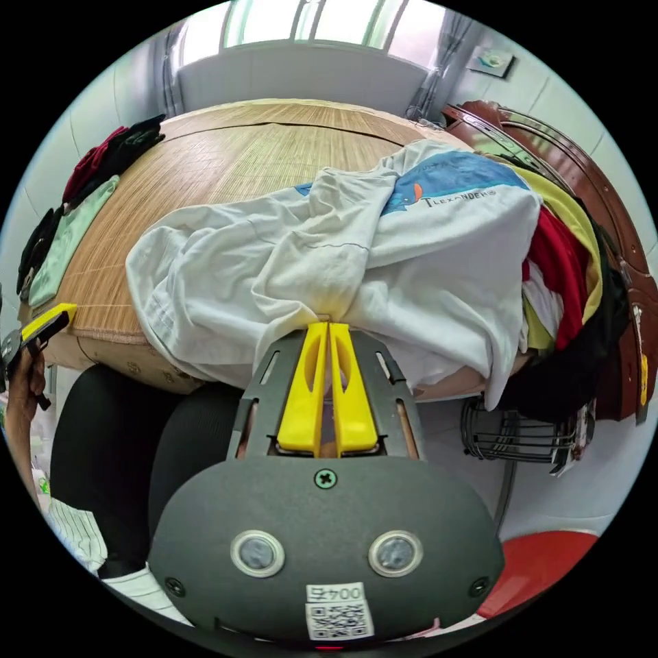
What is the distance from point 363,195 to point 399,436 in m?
0.330

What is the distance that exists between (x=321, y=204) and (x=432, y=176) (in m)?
0.226

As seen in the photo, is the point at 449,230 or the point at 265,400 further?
the point at 449,230

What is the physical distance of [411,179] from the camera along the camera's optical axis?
27.6cm

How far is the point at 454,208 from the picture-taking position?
0.668 feet

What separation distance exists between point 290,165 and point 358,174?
0.503ft

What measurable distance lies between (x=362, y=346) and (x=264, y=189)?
1.103ft

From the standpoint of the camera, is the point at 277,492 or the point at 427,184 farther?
the point at 427,184

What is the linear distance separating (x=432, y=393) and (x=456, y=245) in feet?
0.743

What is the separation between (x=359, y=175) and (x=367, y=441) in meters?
0.400

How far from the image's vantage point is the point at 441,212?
0.680ft

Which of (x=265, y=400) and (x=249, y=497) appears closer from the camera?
(x=249, y=497)

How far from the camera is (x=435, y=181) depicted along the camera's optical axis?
0.789 ft

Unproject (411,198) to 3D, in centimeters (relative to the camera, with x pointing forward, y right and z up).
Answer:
(25.2, 13.5, 22.3)

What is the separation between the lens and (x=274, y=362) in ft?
0.296

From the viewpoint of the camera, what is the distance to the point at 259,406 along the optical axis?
0.071 m

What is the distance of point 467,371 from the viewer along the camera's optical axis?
252 millimetres

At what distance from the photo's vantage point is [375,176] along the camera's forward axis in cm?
28.2

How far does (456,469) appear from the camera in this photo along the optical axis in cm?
73.9

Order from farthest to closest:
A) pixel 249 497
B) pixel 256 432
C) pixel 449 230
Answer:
pixel 449 230 > pixel 256 432 > pixel 249 497

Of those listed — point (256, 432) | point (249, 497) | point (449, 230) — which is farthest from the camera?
point (449, 230)

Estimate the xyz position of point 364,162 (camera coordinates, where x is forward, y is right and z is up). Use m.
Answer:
(0.363, 0.088, 0.430)

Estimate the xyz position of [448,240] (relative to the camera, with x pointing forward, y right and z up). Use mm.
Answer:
(191, 145, 114)
